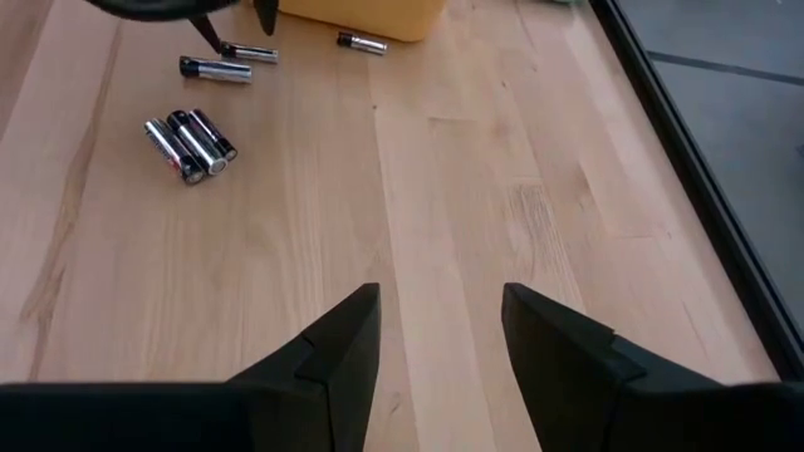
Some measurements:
**Question:** How far must I translate sideways so my jaws align with the silvery battery @ (196,68), in cm?
**Answer:** Roughly 16.3 centimetres to the left for the silvery battery @ (196,68).

**Question:** Tell me the gap between the fingertips and the small dark battery @ (160,133). [cm]
**Answer:** That's about 24.0 centimetres.

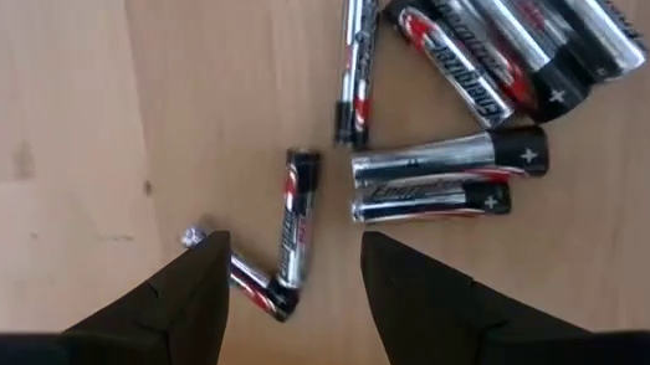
**Question:** How far must I translate sideways so my jaws align with the silvery Energizer battery @ (410,13), in cm?
**Answer:** Roughly 2.6 centimetres to the right for the silvery Energizer battery @ (410,13).

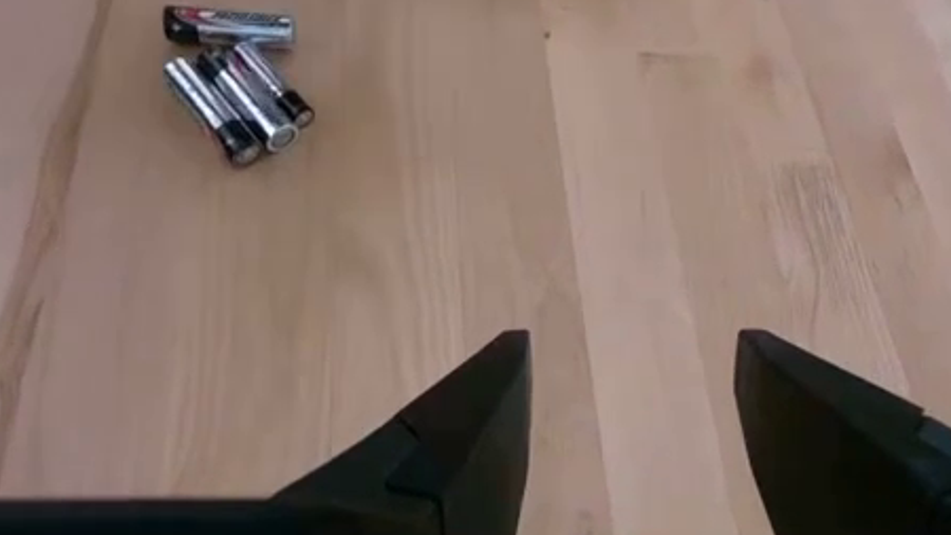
**Question:** How far must I translate sideways so my jaws align with the silvery battery @ (195,24), in cm?
**Answer:** Roughly 16.5 centimetres to the left for the silvery battery @ (195,24).

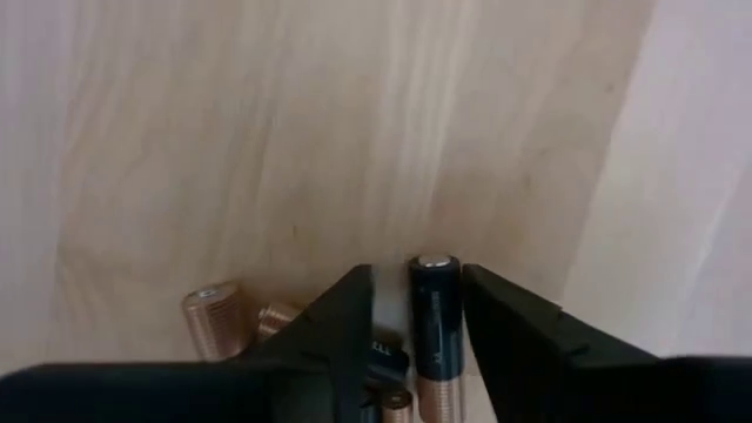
**Question:** How far must I translate sideways so my jaws align with the battery @ (435,269), in cm?
**Answer:** Roughly 0.3 centimetres to the right for the battery @ (435,269).

